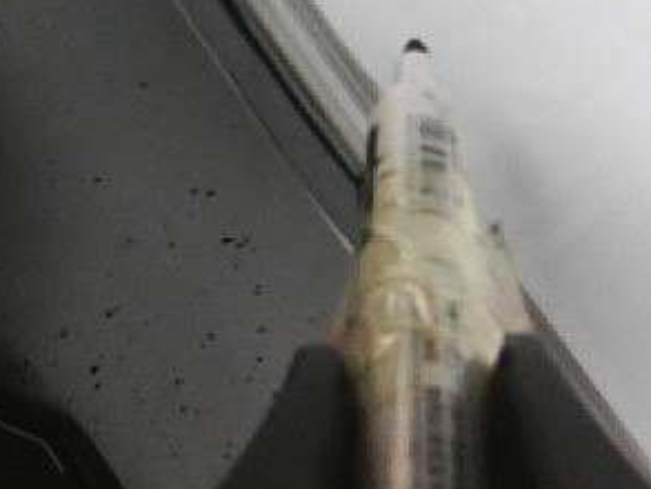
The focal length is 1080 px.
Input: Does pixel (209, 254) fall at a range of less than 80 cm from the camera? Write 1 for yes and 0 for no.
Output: 0
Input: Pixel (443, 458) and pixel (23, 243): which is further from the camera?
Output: Pixel (23, 243) is the more distant one.
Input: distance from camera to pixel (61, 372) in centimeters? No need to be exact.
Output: About 116 cm from the camera.
